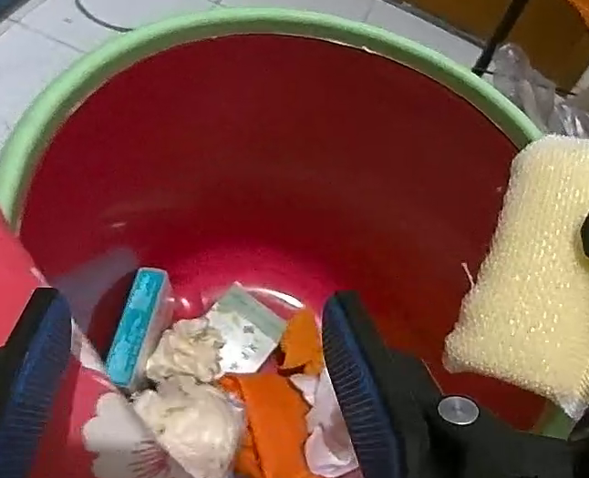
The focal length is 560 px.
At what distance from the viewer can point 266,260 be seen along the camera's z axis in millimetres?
437

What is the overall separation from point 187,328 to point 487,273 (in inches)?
9.18

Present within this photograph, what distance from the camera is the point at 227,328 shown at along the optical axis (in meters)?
0.411

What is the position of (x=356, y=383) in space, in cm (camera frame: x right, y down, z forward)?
(1.2, 2.6, 9.9)

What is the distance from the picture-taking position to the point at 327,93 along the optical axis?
29.5cm

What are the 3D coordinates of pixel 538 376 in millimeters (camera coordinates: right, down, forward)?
(79, 46, 167)

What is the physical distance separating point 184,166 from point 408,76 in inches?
5.38

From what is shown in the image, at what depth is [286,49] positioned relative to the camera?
27.0 centimetres

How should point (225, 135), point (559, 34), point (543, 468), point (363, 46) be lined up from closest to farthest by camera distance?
point (543, 468), point (363, 46), point (225, 135), point (559, 34)

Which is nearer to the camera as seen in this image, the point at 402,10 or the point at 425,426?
the point at 425,426

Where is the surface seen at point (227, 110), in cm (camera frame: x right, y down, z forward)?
(-3.5, -6.9, 29.5)

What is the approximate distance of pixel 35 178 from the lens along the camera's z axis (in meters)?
0.197

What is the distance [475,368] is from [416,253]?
0.174 metres

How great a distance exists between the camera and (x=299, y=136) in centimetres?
32.2

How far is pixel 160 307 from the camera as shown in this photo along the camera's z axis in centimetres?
38.1

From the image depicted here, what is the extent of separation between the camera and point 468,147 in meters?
0.278

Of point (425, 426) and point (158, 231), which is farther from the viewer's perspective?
point (158, 231)

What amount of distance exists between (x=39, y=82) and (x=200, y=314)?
2.128ft

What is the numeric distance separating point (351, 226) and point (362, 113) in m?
0.099

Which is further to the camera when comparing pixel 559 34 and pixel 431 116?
pixel 559 34

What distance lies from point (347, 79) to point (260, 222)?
145mm

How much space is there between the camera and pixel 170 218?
36.0 cm

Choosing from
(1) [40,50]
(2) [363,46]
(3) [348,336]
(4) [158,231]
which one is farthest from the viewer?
(1) [40,50]
